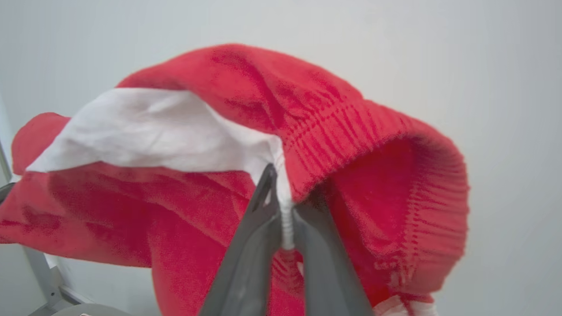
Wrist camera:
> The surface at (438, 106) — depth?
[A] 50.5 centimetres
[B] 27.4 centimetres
B
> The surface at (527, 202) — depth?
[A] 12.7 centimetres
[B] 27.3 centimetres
B
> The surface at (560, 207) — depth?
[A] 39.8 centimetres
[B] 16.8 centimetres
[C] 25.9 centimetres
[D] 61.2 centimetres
C
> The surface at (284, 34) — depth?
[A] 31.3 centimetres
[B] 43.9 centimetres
A
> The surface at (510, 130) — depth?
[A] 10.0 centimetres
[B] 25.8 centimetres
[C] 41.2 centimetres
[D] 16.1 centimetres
B
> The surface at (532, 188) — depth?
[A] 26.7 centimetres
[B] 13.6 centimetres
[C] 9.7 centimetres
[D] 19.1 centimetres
A
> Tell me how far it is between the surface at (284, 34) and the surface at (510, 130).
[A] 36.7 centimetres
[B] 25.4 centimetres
B
